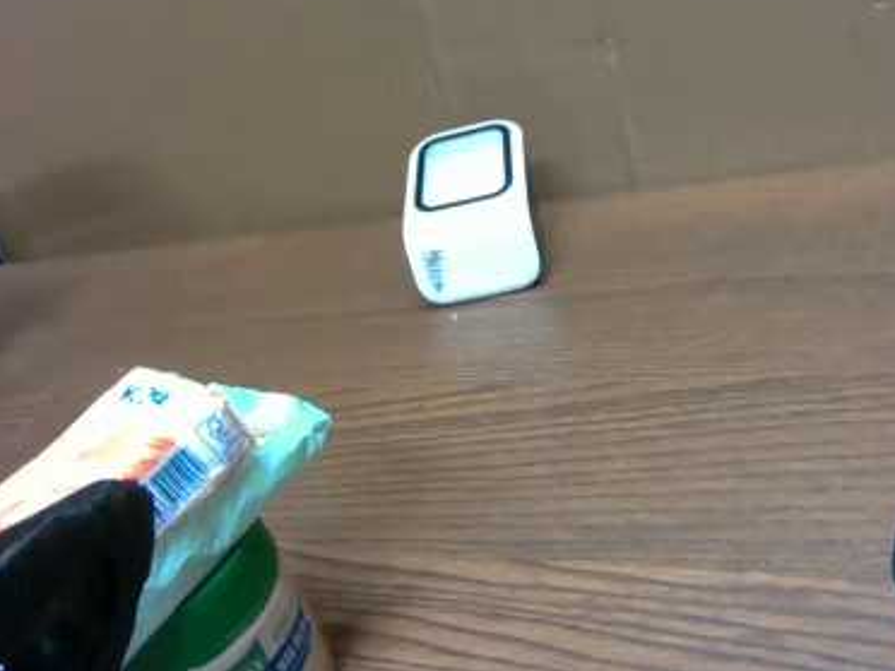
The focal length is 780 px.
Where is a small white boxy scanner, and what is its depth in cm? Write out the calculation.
Pixel: (472, 239)
Edge pixels: (406, 222), (532, 203)
Span in the image = √((532 - 406)² + (222 - 203)²) = 127 px
Actual span ≈ 8.9 cm
Depth = focal length · actual span / span in the image = 780 · 8.9 / 127 = 54.7 cm
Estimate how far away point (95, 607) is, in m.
0.084
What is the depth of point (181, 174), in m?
0.812
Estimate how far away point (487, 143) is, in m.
0.586
